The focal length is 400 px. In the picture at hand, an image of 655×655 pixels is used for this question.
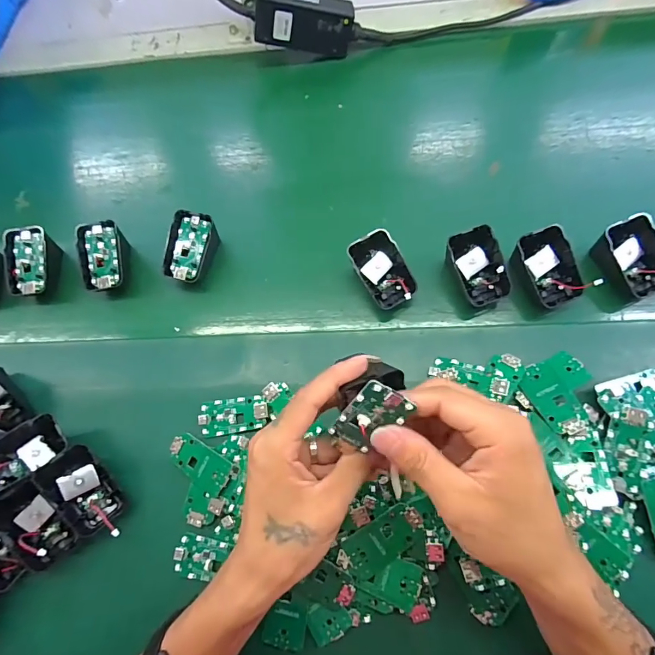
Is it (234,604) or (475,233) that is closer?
(234,604)

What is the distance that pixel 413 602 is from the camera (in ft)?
0.953

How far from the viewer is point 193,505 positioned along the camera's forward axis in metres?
0.338

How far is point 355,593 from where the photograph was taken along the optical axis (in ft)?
0.991

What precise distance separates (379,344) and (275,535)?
190 mm

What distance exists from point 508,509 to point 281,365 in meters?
0.224

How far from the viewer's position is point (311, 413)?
0.776 feet

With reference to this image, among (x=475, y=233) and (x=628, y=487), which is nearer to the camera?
(x=628, y=487)

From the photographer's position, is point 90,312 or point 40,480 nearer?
point 40,480

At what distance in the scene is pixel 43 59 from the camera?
57.7 centimetres

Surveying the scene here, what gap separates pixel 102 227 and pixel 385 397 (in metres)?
0.354

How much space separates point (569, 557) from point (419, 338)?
20.0 centimetres

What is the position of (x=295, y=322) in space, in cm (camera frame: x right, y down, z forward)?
(-3.1, -0.4, 40.1)

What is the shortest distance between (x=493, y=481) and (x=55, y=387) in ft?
1.301

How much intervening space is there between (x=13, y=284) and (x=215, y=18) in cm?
46.5

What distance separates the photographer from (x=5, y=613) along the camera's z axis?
32.2 centimetres

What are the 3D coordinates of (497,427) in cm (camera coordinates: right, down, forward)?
(8.9, 5.3, 21.0)

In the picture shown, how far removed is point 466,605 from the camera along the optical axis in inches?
11.64

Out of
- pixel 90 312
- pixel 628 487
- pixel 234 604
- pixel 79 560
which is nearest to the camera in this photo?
pixel 234 604

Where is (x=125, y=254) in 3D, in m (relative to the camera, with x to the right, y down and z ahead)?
(-0.216, -0.076, 0.434)

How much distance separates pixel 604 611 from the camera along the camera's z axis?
20.8 cm

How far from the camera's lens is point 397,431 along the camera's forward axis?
0.228m

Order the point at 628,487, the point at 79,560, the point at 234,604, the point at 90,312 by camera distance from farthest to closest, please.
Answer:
the point at 90,312, the point at 79,560, the point at 628,487, the point at 234,604
